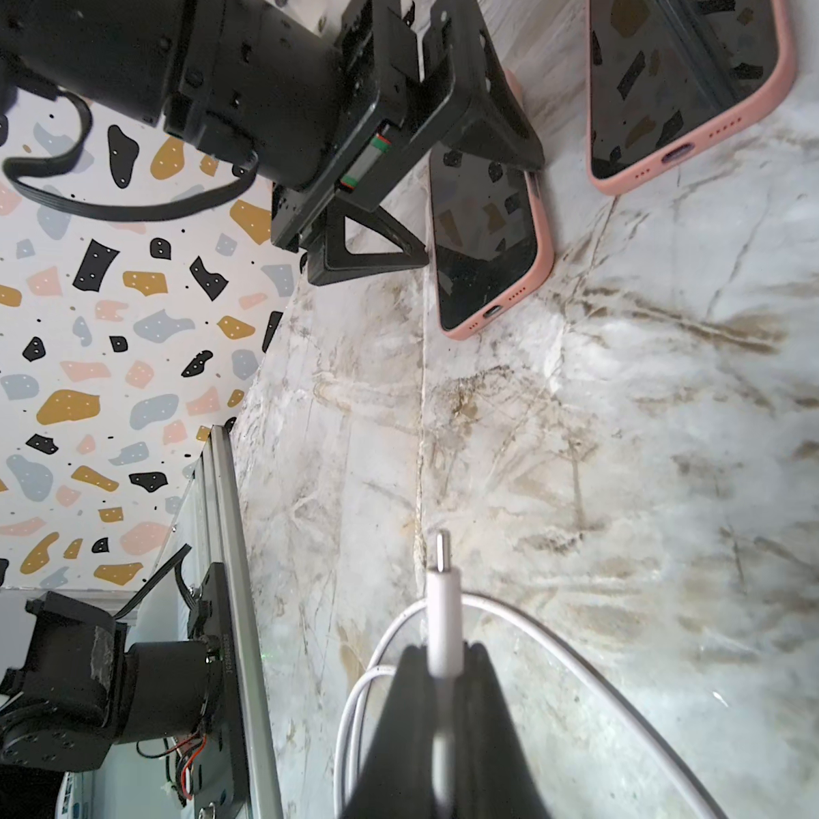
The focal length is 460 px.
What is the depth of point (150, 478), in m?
0.607
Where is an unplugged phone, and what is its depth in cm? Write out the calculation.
Location: (690, 63)
Opposite edges: (588, 97), (784, 97)
Size in pixels = 784 - 588 = 196 px
Real size ~ 8.1 cm
Distance = focal length * real size / size in pixels = 460 * 8.1 / 196 = 19.0 cm
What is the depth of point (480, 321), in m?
0.236
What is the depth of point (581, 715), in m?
0.154
